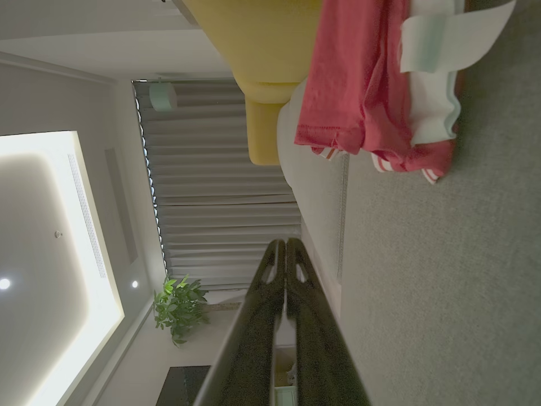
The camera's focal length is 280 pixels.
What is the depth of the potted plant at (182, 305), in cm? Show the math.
Physical size ~ 74.9 cm
Edges: (157, 327), (202, 289)
Size in pixels = sqrt((202 - 157)**2 + (327 - 289)**2) = 59 px
Depth = focal length * physical size / size in pixels = 280 * 74.9 / 59 = 355.5 cm
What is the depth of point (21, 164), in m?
2.114
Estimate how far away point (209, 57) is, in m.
2.183
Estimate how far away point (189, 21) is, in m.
1.471
